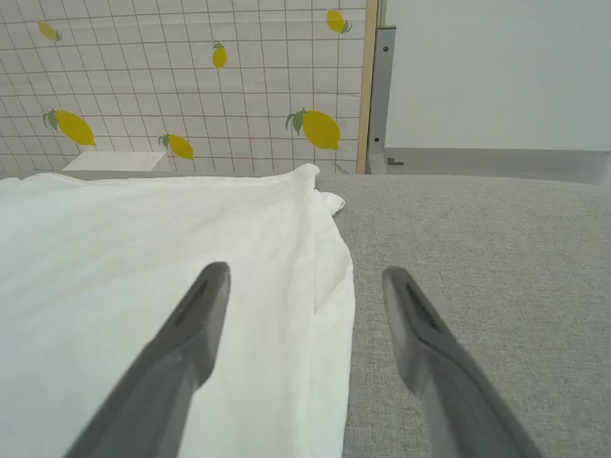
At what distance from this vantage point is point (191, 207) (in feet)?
1.057

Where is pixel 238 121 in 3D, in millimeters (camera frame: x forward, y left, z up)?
(867, 151, 241)

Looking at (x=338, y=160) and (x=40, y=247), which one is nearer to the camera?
(x=40, y=247)

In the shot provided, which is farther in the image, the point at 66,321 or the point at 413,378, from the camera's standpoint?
the point at 66,321

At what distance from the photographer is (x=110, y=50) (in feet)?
2.617

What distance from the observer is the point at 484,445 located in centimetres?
6.1

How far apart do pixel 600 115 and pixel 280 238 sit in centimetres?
102.5

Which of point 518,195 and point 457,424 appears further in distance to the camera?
point 518,195

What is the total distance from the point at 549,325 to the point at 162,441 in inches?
8.97

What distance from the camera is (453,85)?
937mm

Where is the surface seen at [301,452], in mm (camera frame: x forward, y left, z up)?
(159, 1, -94)

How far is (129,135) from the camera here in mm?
916

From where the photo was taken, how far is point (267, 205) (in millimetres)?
318

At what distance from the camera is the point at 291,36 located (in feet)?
2.467

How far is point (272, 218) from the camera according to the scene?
0.991 feet

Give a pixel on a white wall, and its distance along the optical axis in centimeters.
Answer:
[573, 54], 86.7 centimeters

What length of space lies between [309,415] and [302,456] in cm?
1.9

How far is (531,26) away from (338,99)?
17.67 inches
